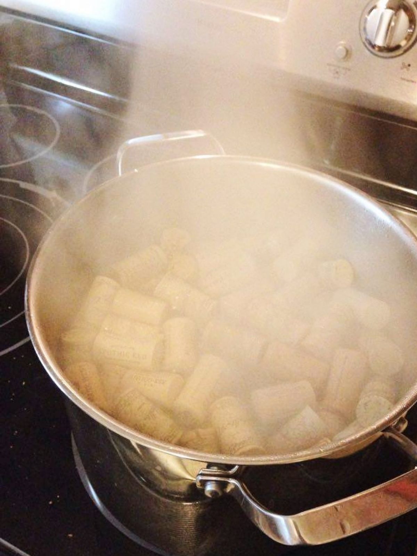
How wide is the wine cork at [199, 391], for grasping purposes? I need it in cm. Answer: about 2 centimeters
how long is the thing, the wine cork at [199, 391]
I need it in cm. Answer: about 5 centimeters
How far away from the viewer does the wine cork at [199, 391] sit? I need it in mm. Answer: about 507 millimeters
